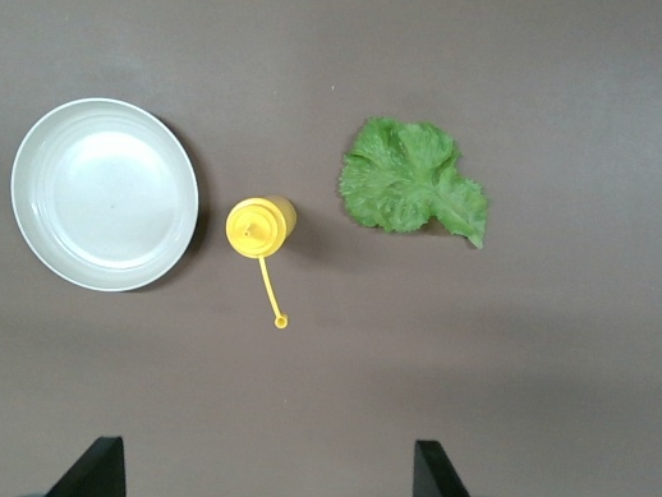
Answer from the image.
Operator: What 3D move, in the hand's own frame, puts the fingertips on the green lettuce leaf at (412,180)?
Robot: right: 0.122 metres; up: 0.112 metres; forward: 0.353 metres
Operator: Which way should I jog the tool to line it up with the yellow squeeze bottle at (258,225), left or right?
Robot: left
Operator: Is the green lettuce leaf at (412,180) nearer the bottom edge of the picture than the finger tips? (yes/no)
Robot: no
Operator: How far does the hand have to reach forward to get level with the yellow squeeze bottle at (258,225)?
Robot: 0.223 metres
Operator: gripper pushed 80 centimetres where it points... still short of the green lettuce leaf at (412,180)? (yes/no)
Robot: no
